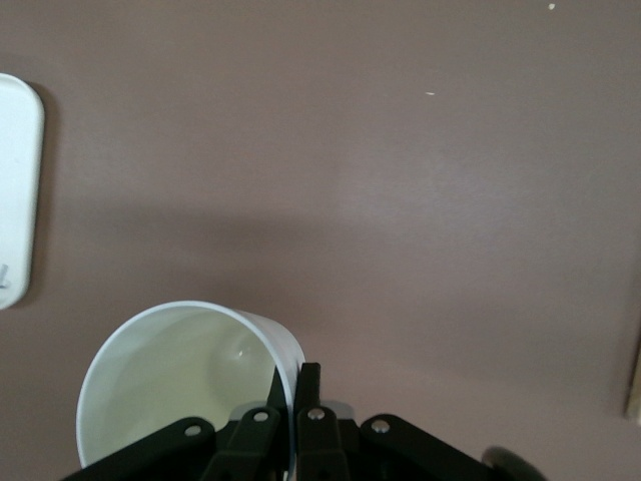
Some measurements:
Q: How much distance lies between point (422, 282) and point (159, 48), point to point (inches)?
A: around 12.8 inches
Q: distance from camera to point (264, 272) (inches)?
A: around 14.4 inches
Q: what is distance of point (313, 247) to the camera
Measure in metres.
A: around 0.363 metres
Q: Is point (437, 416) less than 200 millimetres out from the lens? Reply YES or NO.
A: NO
